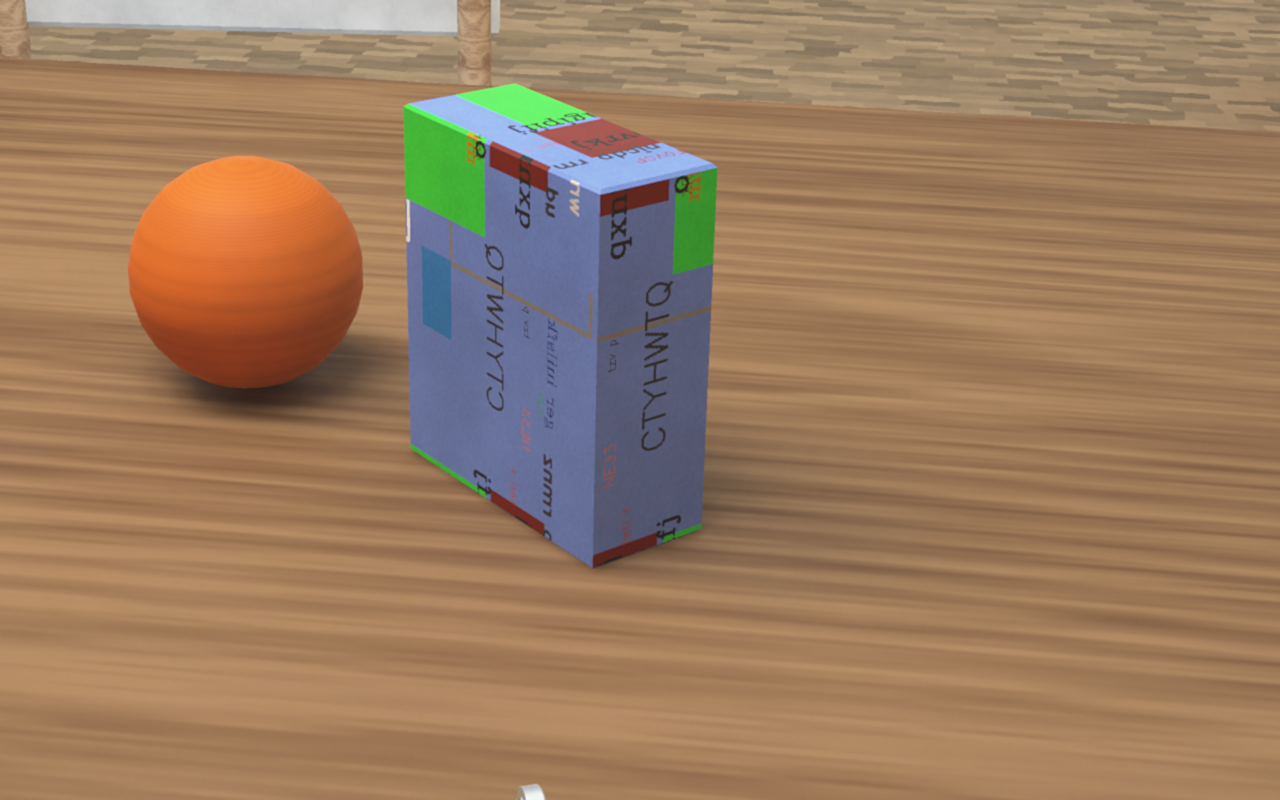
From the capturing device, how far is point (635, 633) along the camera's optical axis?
0.41 m

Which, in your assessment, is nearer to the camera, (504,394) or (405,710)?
(405,710)

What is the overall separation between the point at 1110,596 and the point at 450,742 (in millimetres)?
145

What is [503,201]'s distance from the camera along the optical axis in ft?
1.40

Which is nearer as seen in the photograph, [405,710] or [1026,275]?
[405,710]

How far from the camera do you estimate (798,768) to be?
37.2 centimetres

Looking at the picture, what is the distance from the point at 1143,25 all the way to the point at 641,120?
132.30 inches

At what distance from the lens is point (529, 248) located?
1.393ft

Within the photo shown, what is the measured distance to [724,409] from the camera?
20.12 inches

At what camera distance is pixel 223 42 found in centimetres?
360.9

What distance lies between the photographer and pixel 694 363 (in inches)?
17.06

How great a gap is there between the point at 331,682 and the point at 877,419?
171 mm

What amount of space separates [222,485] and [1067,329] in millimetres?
235

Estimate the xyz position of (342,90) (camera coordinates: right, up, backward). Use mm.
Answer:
(-108, 113, -753)

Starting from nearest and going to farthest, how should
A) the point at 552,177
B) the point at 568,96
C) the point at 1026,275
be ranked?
the point at 552,177 < the point at 1026,275 < the point at 568,96

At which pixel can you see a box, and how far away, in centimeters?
(560, 316), 42.2 centimeters

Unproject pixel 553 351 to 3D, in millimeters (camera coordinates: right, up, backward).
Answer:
(-18, 10, -427)

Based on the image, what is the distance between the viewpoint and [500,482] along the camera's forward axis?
0.46 metres
